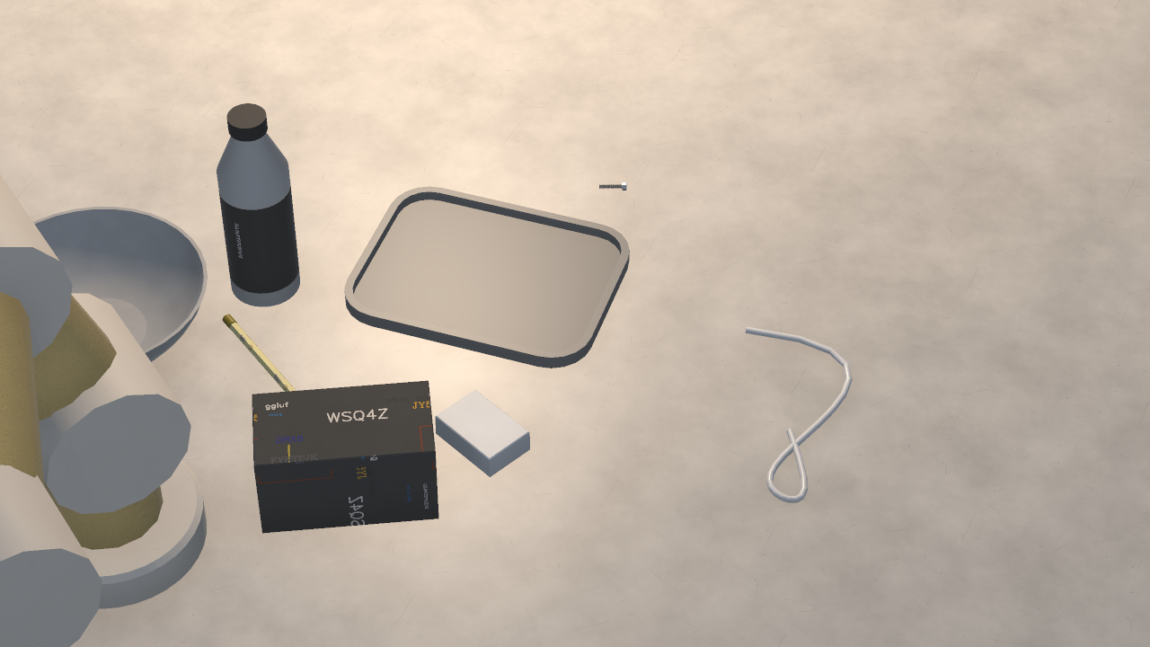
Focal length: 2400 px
The bottle @ column 257, row 211 has a depth from the camera of 6.1 ft.
The depth of the spot at pixel column 181, row 330 is 6.0 ft.
The distance separating the bottle @ column 257, row 211 and the box @ column 344, row 456 is roughly 0.8 ft.
In camera coordinates, the box @ column 344, row 456 has a depth of 5.6 ft.
The camera depth at the pencil @ column 257, row 353 is 6.2 ft.
Looking at the spot at pixel column 588, row 327 and the spot at pixel column 21, row 432, what sits nearer the lens is the spot at pixel column 21, row 432.
